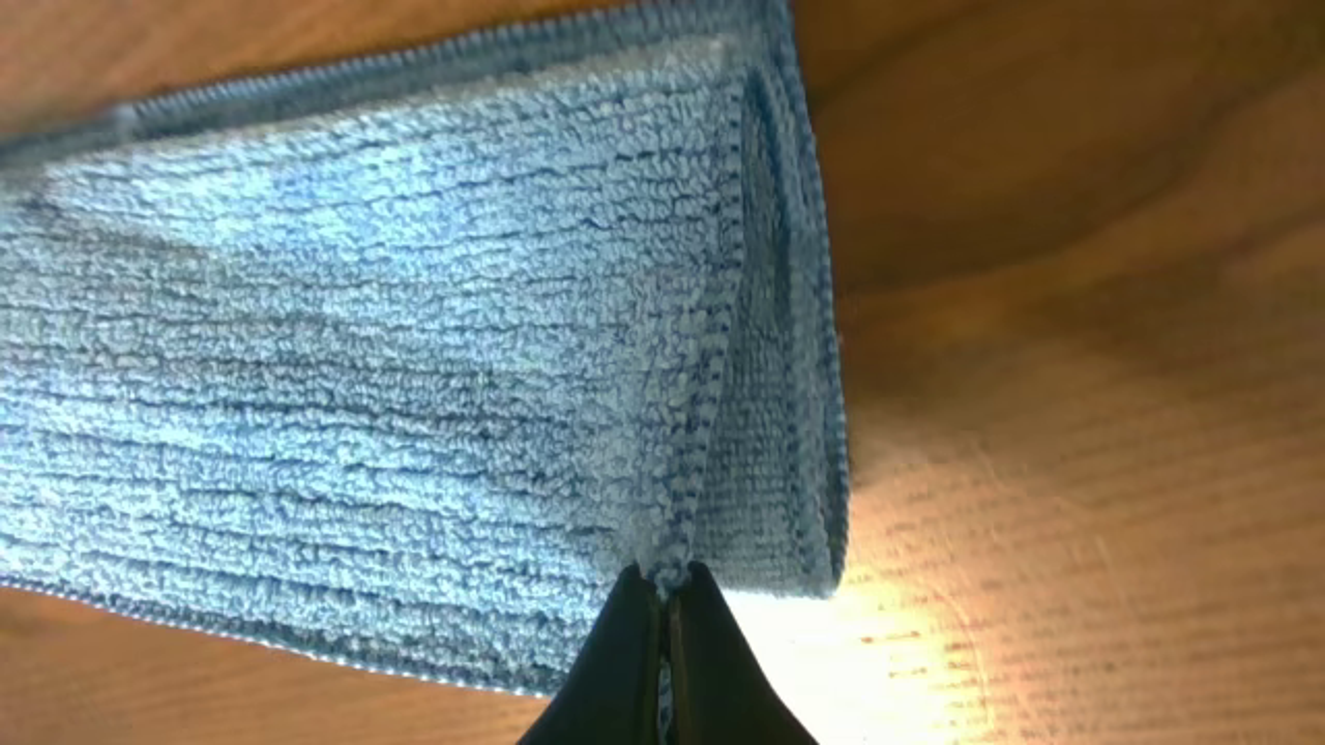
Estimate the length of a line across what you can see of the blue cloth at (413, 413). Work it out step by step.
True size ≈ 13.3 cm
Opposite edges: (380, 58), (438, 676)
Size in the image = √((438 - 380)² + (676 - 58)²) = 621 px
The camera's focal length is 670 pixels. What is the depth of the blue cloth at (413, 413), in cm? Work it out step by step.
Depth = focal length · true size / size in the image = 670 · 13.3 / 621 = 14.3 cm
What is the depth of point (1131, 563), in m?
0.11
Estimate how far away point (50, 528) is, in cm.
18.3
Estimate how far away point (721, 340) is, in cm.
11.7
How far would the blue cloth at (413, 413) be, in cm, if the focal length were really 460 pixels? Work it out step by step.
Depth = focal length · true size / size in the image = 460 · 13.3 / 621 = 9.9 cm
